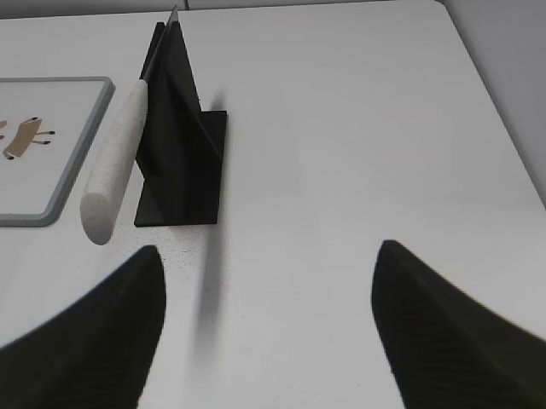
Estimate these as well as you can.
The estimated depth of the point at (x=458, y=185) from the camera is 16.2 inches.
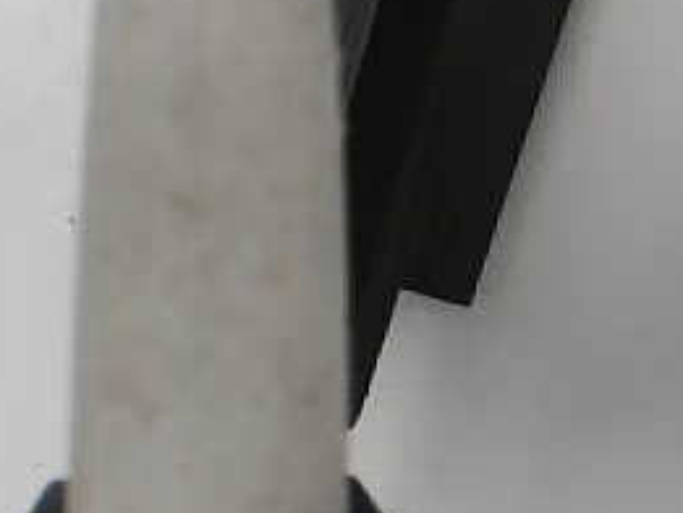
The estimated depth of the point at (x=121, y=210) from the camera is 3.3 inches.
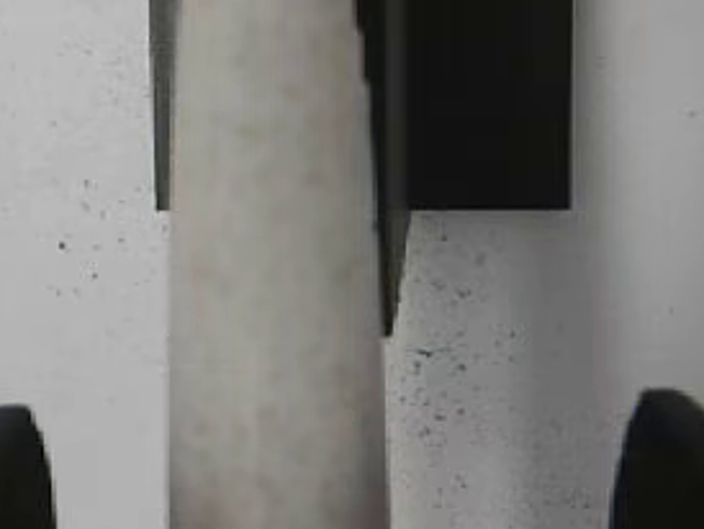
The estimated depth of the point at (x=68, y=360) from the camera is 9.9 inches.
